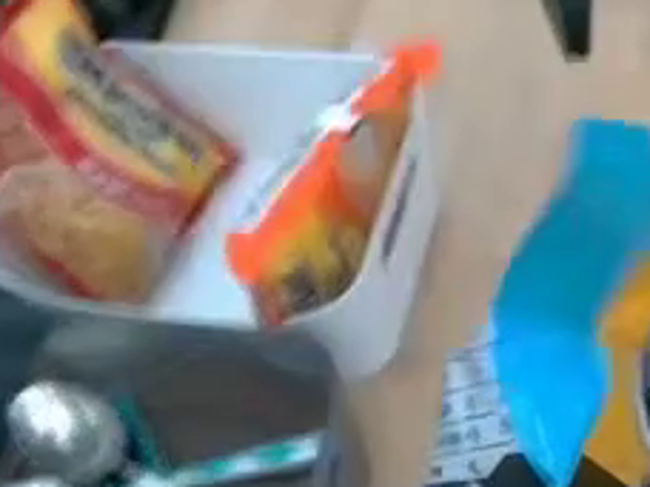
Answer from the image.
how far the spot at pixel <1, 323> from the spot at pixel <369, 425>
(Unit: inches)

7.0in

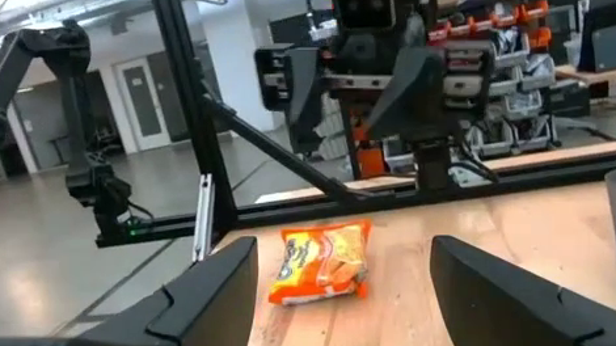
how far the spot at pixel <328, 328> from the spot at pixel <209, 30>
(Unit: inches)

225.3in

